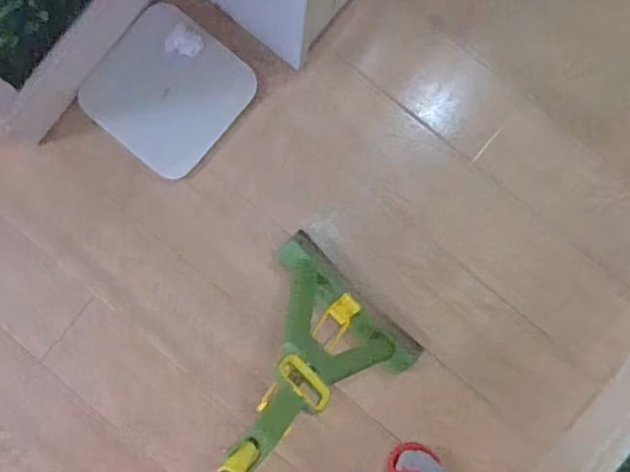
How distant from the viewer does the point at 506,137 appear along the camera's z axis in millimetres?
1144

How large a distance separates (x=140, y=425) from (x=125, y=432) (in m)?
0.032

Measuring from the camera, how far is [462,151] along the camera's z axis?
114.3 cm

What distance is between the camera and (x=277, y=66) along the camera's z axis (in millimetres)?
1106

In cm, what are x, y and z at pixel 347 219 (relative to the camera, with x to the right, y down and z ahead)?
(5.9, -3.1, 114.5)

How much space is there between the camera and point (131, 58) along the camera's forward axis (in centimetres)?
105.0

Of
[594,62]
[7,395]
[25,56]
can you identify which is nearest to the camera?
[25,56]

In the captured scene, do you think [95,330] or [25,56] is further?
[95,330]

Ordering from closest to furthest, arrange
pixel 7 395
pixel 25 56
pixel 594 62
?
pixel 25 56
pixel 7 395
pixel 594 62

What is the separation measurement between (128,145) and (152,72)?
0.144 metres

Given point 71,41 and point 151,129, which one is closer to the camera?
point 71,41

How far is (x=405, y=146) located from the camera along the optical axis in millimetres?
1144

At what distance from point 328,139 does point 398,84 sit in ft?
0.561

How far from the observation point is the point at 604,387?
1086mm

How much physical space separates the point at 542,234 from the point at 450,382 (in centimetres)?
33.8

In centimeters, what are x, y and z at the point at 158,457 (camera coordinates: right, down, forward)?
(-30.2, 42.6, 104.6)

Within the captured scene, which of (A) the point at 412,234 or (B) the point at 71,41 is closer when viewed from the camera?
(B) the point at 71,41

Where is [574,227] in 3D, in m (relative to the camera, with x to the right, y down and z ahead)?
(0.492, -0.013, 1.148)

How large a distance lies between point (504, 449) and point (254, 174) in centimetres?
71.6

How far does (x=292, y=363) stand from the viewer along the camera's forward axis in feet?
2.623

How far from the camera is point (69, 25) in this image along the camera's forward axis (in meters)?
0.952

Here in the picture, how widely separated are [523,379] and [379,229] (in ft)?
1.290

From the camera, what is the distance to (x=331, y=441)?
3.478ft
